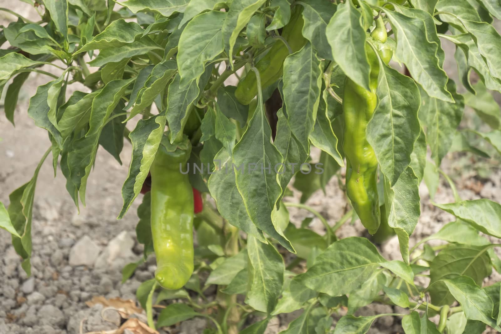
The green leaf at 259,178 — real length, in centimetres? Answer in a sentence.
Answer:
At its longest, the green leaf at 259,178 measures roughly 11.2 centimetres.
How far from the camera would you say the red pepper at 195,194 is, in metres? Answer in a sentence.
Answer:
In camera coordinates, the red pepper at 195,194 has a depth of 0.780 metres.
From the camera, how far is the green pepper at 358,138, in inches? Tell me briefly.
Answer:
The green pepper at 358,138 sits 24.3 inches from the camera.
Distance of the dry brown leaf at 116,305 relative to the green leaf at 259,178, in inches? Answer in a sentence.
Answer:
Measured in 3D, the distance from the green leaf at 259,178 to the dry brown leaf at 116,305 is 14.4 inches.
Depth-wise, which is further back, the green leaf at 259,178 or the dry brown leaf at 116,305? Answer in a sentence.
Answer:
Of the pair the green leaf at 259,178 and the dry brown leaf at 116,305, the one farther out is the dry brown leaf.
